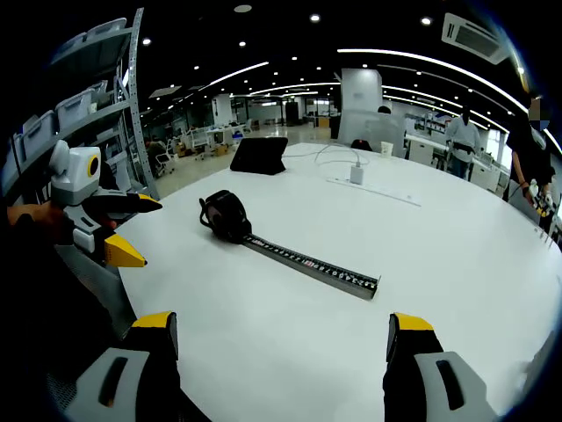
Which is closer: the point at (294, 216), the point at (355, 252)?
the point at (355, 252)
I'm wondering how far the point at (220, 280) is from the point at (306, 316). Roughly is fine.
approximately 13 centimeters
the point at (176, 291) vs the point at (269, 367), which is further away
the point at (176, 291)
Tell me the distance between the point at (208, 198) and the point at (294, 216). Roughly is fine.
approximately 18 centimeters
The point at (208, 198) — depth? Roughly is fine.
approximately 31 centimeters
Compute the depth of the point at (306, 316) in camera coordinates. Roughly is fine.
approximately 20 centimeters
